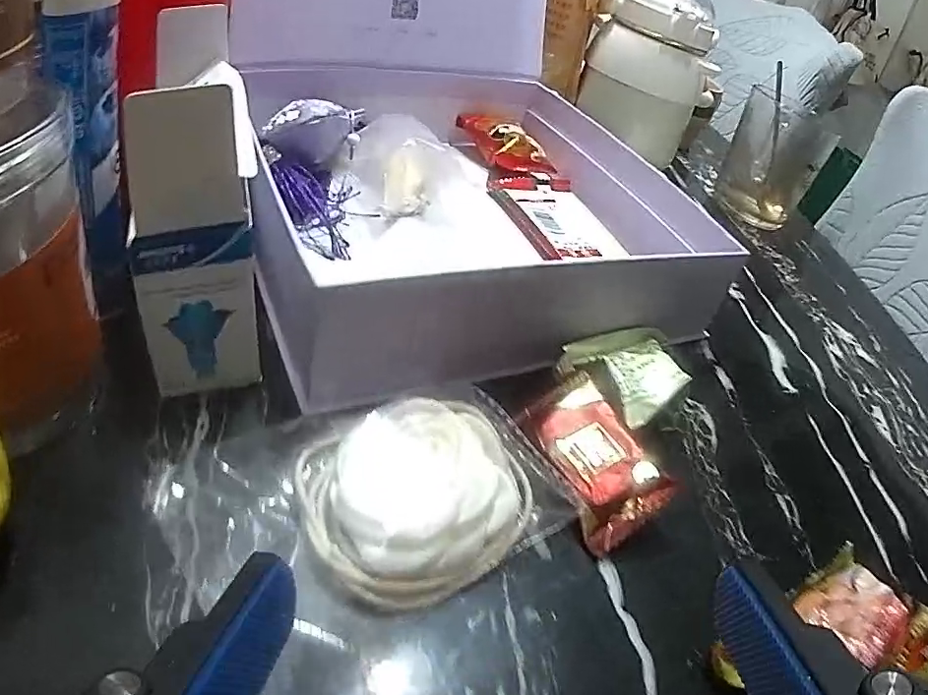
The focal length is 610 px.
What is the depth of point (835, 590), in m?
0.176
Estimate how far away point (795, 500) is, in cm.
25.2
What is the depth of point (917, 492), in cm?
28.6
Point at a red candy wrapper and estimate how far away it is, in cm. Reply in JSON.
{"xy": [619, 487], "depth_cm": 21.0}
